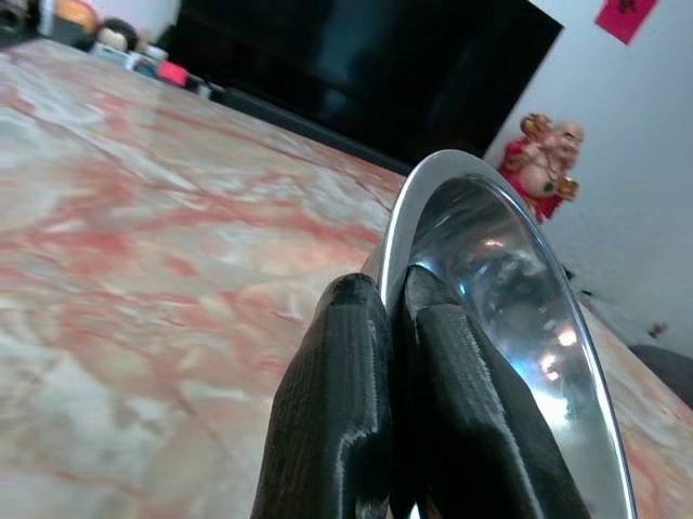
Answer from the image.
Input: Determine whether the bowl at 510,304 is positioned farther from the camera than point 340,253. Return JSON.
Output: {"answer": false}
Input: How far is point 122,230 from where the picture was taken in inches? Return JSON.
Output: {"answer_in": 13}
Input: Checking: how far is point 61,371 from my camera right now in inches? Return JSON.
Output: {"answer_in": 9}
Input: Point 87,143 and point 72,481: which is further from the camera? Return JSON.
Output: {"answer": "point 87,143"}
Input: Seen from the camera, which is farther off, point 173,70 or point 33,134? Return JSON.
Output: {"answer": "point 173,70"}
